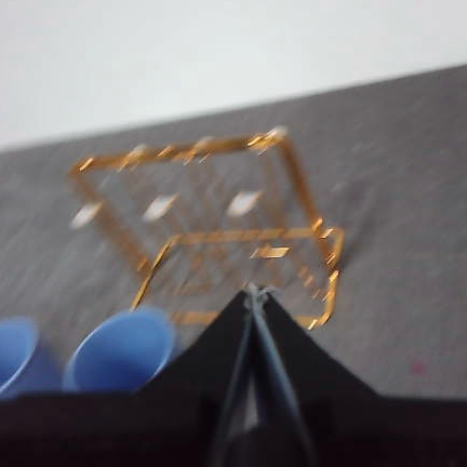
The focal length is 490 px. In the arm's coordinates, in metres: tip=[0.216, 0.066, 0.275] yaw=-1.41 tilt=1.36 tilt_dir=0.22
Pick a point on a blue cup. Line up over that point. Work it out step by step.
Blue cup: at (3, 362)
Spot straight below the gripper: below the image
Gap right in the image ≈ -0.292 m
Gap up in the image ≈ 0.192 m
Image right, in the arm's axes = (cos(yaw), sin(yaw)) = (cos(-1.41), sin(-1.41)) = (0.160, -0.987)
Image up, in the arm's axes = (-sin(yaw), cos(yaw)) = (0.987, 0.160)
Move = gap right · image right + gap up · image up = -0.292 · (0.160, -0.987) + 0.192 · (0.987, 0.160) = (0.143, 0.319) m
Target = tip + move = (0.216, 0.066) + (0.143, 0.319) = (0.359, 0.385) m
Distance to move = √(0.143² + 0.319²) = 0.350 m
Lined up before moving (within 0.02 m)? 0.350 ≥ 0.02, so no
